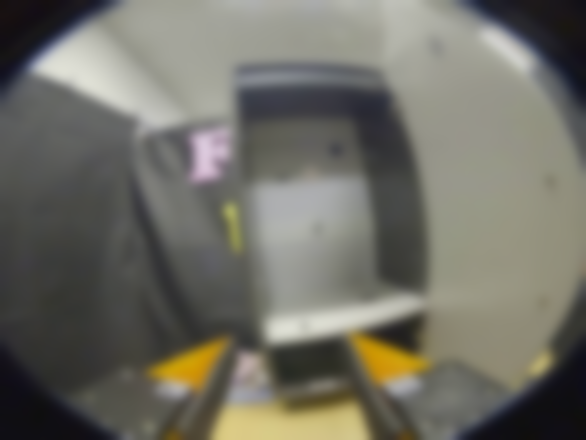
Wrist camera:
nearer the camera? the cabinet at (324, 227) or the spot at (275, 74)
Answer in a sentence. The spot at (275, 74) is closest.
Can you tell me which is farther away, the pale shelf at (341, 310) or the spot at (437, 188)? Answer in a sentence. I'd go with the pale shelf at (341, 310).
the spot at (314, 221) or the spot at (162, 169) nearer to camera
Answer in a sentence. That's the spot at (314, 221).
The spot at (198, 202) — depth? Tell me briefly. 101 centimetres or so.
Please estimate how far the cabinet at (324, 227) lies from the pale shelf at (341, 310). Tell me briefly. 30 centimetres
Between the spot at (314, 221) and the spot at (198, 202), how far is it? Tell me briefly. Best guess: 63 centimetres.
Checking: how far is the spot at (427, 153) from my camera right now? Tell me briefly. Depth: 37 centimetres.
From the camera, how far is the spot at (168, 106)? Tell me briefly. Depth: 198 centimetres.
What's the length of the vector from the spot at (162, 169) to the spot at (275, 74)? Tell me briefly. Looks like 92 centimetres.
